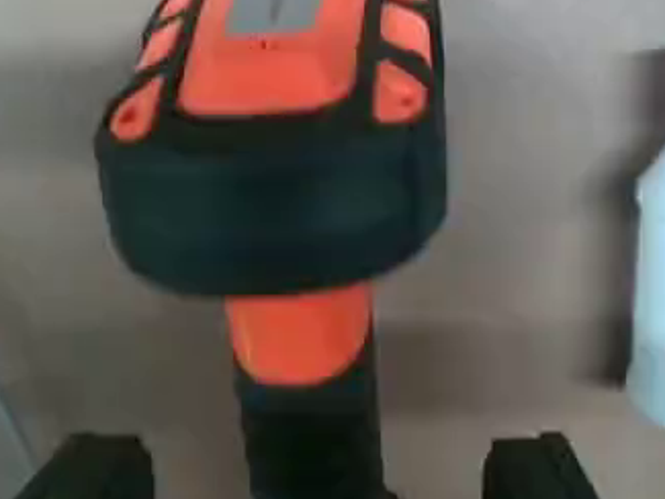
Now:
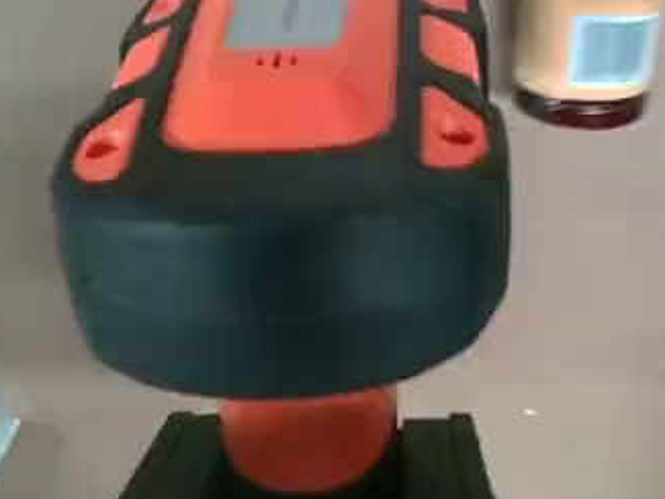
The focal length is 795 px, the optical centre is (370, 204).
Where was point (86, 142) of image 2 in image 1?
on the gripper
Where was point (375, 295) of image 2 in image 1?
moved
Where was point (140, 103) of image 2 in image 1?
on the gripper
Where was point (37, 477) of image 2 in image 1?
out of view
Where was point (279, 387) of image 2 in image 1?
on the gripper
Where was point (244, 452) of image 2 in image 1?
on the gripper
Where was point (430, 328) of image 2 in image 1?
on the gripper
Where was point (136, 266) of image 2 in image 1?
on the gripper
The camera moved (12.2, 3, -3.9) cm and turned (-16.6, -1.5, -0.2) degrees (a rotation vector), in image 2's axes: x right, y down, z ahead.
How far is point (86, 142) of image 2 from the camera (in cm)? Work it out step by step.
In image 1: it moves with the camera, so can't triangulate
Depth by eye ≈ 9.5 cm
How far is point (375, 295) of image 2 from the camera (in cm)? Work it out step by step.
In image 1: it moved, so can't triangulate
Depth by eye ≈ 8.5 cm
